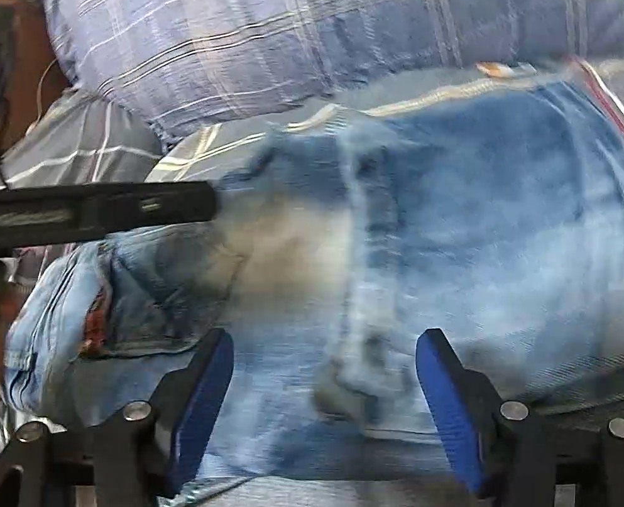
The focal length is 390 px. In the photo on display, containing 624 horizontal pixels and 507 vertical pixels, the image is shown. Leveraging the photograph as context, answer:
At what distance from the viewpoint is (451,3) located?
30.8 centimetres

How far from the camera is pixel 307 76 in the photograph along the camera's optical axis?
419 mm

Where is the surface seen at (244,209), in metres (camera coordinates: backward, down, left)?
(-0.271, -0.031, 0.048)

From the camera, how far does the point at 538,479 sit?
0.177ft

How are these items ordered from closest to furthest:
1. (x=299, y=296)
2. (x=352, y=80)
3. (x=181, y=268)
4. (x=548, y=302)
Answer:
(x=548, y=302) → (x=299, y=296) → (x=181, y=268) → (x=352, y=80)

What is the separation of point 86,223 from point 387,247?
0.478 ft

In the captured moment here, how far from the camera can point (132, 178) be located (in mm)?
503

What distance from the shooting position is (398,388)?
157 mm

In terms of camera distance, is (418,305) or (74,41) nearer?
(418,305)

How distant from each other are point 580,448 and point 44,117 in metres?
0.847

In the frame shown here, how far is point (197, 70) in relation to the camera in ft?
1.514

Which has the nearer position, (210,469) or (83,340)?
(210,469)

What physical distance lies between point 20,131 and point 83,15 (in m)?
0.287

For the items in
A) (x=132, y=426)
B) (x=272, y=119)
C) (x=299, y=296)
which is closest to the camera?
(x=132, y=426)

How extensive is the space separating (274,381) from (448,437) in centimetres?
11.8

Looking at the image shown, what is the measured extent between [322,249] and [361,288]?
3.8cm

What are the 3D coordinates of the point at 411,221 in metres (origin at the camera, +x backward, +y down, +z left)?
(-0.201, -0.017, -0.053)

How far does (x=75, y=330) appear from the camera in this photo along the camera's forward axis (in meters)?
0.217

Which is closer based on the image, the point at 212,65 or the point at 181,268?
the point at 181,268

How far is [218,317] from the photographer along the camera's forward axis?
0.224m

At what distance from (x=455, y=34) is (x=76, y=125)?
1.888 ft

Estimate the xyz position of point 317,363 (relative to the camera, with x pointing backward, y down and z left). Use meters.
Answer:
(-0.185, 0.054, -0.003)

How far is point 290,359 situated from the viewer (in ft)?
0.633
